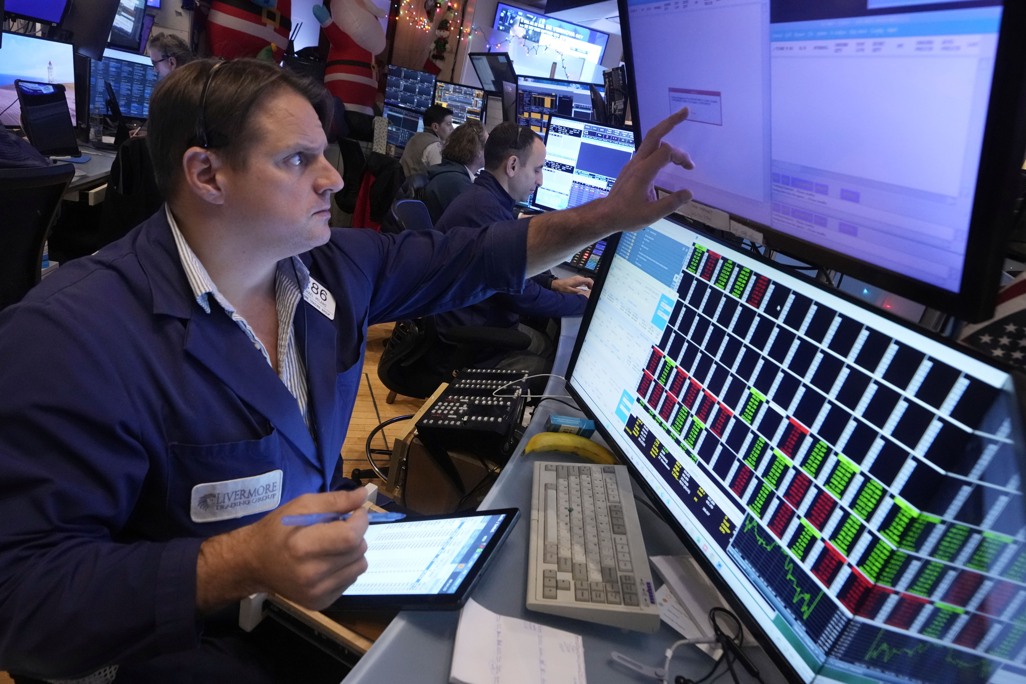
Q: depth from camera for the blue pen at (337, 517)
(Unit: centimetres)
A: The blue pen at (337, 517) sits about 81.4 centimetres away.
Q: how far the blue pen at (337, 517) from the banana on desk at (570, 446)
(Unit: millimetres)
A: Estimated: 475 millimetres.
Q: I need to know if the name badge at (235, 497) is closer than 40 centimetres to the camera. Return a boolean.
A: false
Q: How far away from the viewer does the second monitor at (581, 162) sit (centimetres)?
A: Depth: 263.9 centimetres.
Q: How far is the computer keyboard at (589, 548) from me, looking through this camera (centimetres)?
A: Roughly 92.7 centimetres from the viewpoint.
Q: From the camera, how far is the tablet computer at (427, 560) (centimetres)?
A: Close to 89.0 centimetres.
